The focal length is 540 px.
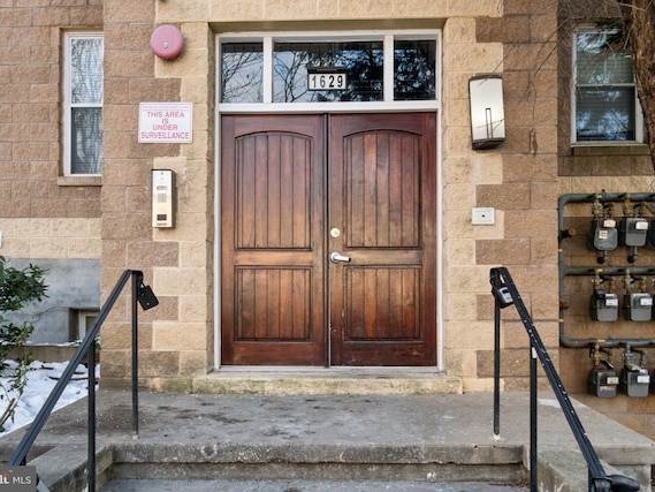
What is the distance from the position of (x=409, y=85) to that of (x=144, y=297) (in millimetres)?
2883

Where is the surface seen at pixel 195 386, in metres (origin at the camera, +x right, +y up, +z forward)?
(-1.07, -1.13, 4.39)

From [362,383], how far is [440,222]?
4.89 feet

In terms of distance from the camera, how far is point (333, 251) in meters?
4.66

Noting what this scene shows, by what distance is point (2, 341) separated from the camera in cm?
505

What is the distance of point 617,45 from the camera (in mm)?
3645

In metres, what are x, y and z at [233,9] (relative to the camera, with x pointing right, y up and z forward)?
(-0.78, 1.95, 4.48)

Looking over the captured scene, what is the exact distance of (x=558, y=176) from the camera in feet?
16.7

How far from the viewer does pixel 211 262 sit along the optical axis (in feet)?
15.1

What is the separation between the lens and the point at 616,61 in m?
5.30

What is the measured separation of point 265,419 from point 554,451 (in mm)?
1795

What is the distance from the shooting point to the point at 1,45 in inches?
218

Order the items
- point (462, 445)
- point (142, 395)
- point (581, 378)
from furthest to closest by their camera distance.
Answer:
1. point (581, 378)
2. point (142, 395)
3. point (462, 445)

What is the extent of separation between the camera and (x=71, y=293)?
554cm

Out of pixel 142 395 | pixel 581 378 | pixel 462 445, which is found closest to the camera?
pixel 462 445

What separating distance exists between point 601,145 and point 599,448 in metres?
3.04

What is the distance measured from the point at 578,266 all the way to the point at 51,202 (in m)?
5.22

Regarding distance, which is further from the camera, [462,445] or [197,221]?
[197,221]

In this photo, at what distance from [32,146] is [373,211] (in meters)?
3.58

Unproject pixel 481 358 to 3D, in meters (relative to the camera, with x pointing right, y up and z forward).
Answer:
(1.24, -0.91, 4.39)

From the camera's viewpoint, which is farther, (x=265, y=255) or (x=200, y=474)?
(x=265, y=255)

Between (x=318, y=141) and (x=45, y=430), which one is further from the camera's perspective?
(x=318, y=141)

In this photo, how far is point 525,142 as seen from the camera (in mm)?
4442
